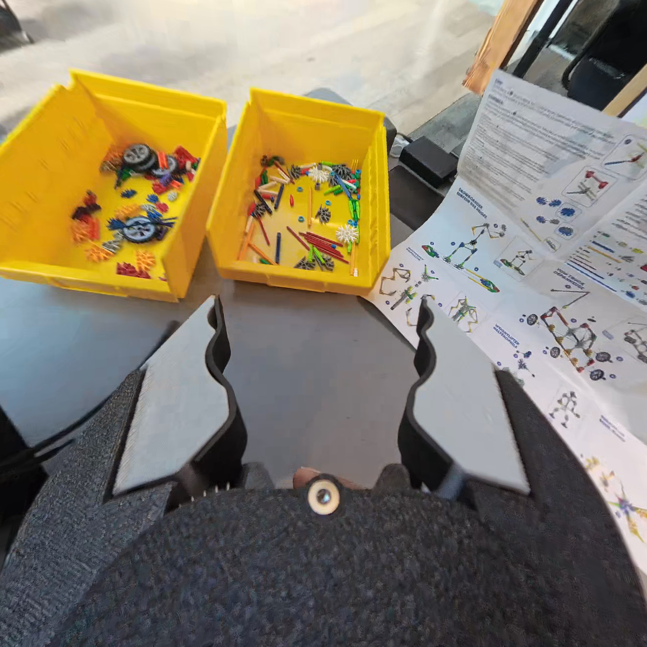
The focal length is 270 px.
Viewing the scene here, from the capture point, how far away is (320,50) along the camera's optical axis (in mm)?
1945

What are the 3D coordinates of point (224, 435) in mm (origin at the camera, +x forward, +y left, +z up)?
(67, 25, -28)

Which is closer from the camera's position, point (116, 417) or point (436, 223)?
point (116, 417)

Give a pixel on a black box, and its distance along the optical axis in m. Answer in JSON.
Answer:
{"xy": [427, 161], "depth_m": 0.522}

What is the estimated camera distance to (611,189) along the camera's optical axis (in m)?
0.285

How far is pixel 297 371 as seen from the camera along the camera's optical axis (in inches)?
14.13

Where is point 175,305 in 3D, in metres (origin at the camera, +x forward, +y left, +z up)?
(0.372, 0.202, 0.025)

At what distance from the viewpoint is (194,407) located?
74mm

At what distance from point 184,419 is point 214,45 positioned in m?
2.625

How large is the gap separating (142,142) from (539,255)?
63.9cm

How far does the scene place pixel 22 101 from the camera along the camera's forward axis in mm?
1383

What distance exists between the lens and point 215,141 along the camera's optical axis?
37.2 cm

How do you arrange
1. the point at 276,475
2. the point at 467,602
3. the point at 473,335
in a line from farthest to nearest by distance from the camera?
the point at 473,335
the point at 276,475
the point at 467,602

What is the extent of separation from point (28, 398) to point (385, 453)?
0.416 metres

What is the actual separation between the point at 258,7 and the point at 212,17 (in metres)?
0.409

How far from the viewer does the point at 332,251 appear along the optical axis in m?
0.433

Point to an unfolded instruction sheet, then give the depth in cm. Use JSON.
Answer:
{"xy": [525, 280], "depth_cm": 42.1}

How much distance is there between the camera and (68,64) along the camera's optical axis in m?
1.532

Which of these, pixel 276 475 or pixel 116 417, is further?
pixel 276 475
